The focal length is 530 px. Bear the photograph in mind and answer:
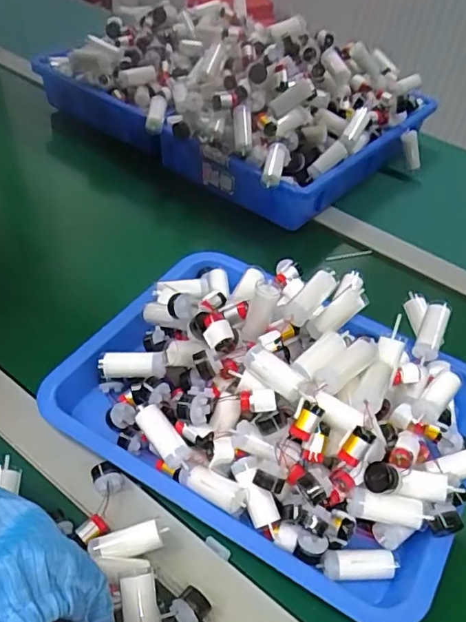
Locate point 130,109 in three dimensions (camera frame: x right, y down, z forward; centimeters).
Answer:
(-13.5, -26.1, 72.8)

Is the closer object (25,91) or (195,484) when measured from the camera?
(195,484)

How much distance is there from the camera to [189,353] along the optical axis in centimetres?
40.7

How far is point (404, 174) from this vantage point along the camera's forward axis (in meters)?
0.760

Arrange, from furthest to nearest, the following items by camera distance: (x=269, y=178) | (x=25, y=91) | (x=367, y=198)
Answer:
(x=25, y=91), (x=367, y=198), (x=269, y=178)

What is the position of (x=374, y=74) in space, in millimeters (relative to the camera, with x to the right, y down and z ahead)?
(197, -325, 783)

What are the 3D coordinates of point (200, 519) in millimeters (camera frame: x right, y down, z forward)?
(-23, 148, 362)

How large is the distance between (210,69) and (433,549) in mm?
593

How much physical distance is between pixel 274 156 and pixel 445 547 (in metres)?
0.434

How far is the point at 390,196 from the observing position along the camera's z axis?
2.438ft

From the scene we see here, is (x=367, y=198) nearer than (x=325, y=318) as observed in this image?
No

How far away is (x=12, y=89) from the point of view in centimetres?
99.7

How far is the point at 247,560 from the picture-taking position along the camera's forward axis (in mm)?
366

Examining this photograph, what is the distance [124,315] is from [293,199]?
0.819ft

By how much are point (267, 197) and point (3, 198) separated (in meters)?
0.671

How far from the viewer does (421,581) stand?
34.1 cm

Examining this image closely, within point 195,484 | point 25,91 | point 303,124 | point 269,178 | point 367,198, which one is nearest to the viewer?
point 195,484

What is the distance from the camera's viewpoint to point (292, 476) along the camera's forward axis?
357mm

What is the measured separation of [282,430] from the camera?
355 mm

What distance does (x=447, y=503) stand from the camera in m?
0.359

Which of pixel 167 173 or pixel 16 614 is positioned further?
pixel 167 173

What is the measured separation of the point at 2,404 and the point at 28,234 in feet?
2.461

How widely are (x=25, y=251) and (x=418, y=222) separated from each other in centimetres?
81.0
